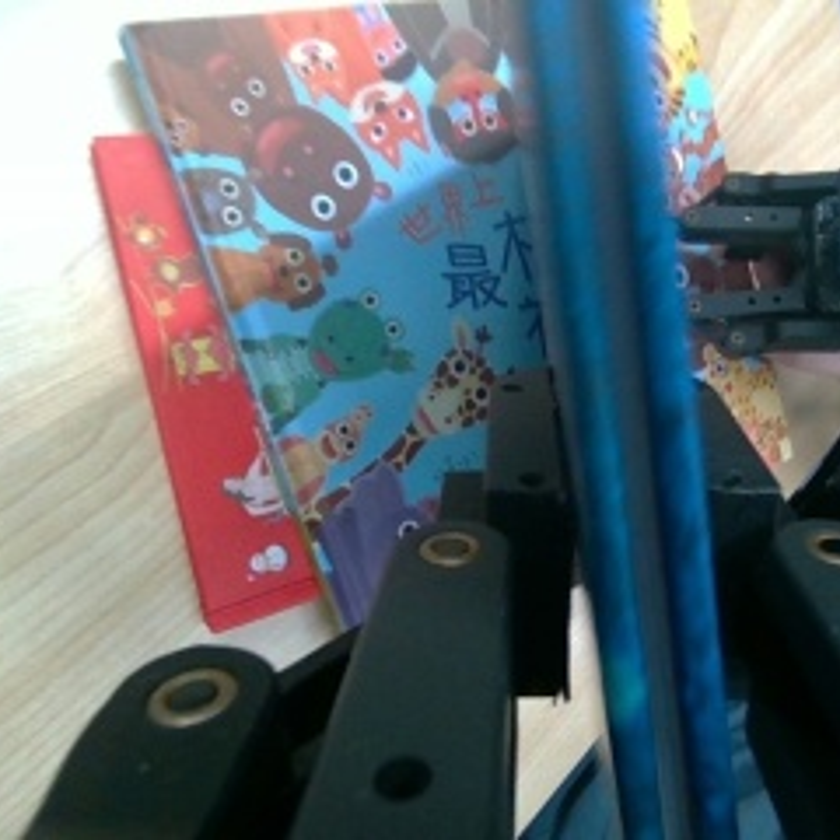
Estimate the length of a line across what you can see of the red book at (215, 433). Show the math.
Real size ≈ 17.7 cm
Edges: (136, 134), (265, 618)
Size in the image = √((265 - 136)² + (618 - 134)²) = 501 px
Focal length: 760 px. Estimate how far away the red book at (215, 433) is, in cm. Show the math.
Distance = focal length × real size / size in the image = 760 × 17.7 / 501 = 26.9 cm
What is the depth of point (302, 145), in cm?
27.8
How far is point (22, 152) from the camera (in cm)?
24.9
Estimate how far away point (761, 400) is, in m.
0.411
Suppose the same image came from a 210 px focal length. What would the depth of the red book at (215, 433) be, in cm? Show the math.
Distance = focal length × real size / size in the image = 210 × 17.7 / 501 = 7.4 cm
